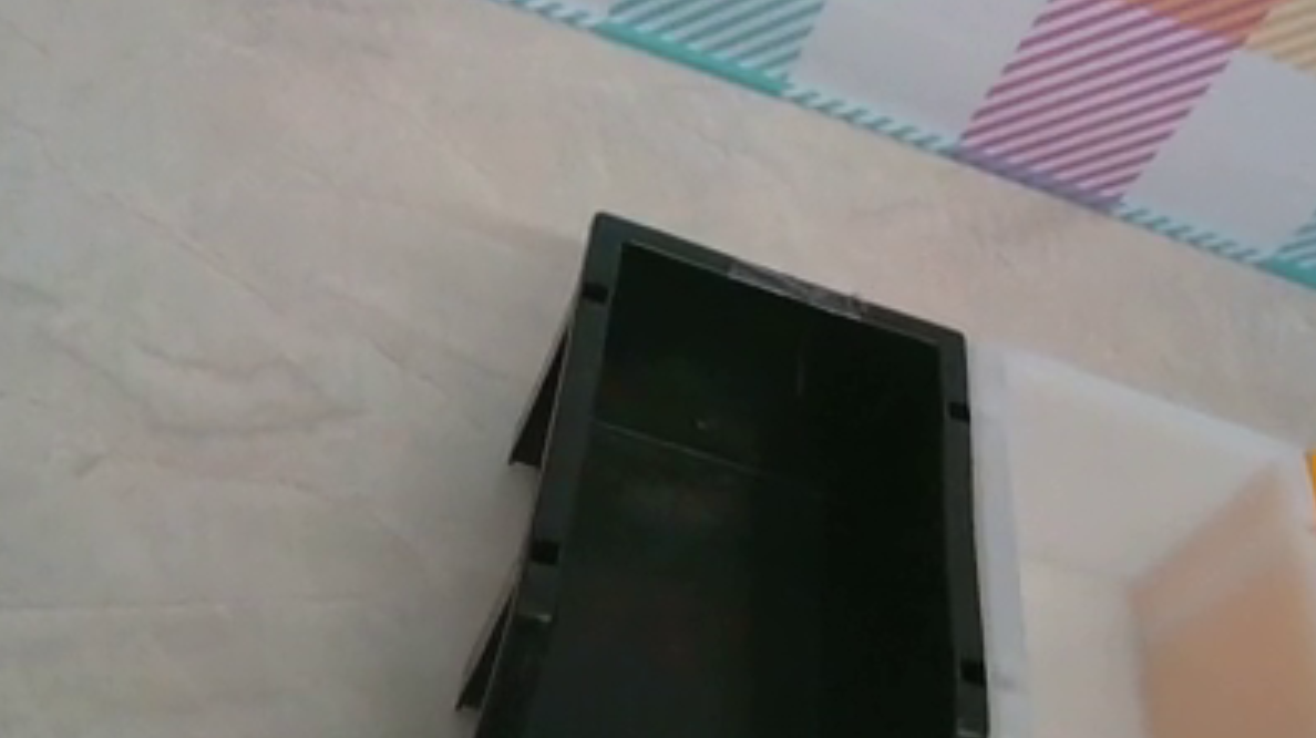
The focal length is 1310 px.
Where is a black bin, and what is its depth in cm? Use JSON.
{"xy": [722, 679], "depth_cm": 39.7}
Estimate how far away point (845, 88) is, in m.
0.59
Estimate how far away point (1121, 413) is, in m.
0.41
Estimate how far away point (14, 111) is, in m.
0.44
